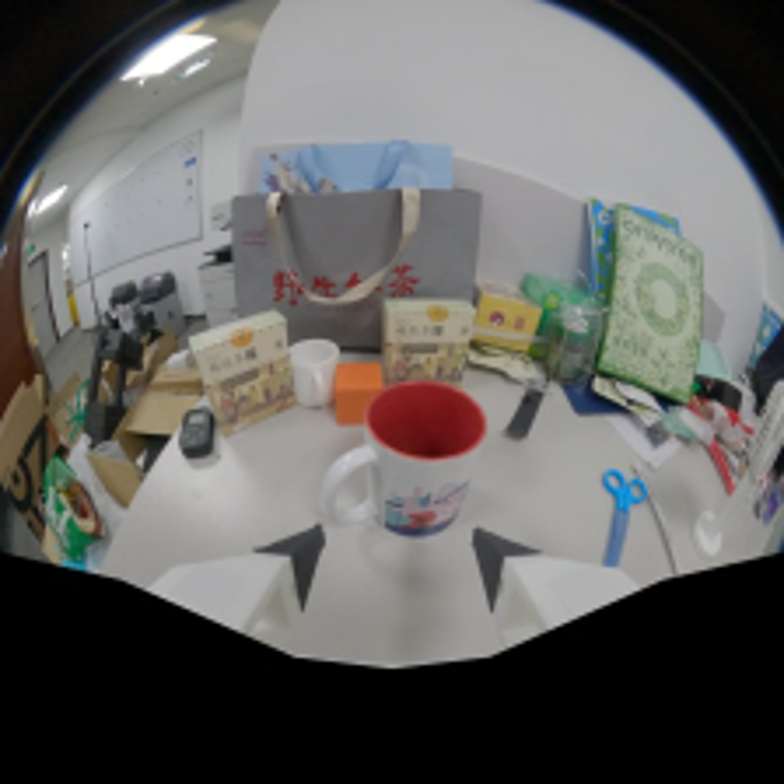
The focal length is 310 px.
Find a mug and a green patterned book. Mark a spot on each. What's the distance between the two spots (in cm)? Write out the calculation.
Mug: pixel (421, 439), depth ≈ 26.0 cm
Green patterned book: pixel (638, 288), depth ≈ 32.4 cm
Difference in the image plane ≈ 39.9 cm
Depth difference = 32.4 - 26.0 = 6.4 cm
Total distance = √(difference in the image plane² + depth difference²) = √(39.9² + 6.4²) = 40.4 cm
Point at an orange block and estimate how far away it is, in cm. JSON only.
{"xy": [355, 386], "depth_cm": 30.6}
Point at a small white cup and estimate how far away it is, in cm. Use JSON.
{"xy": [316, 386], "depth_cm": 32.5}
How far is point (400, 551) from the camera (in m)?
0.211
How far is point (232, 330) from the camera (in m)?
0.260
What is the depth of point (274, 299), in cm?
36.7
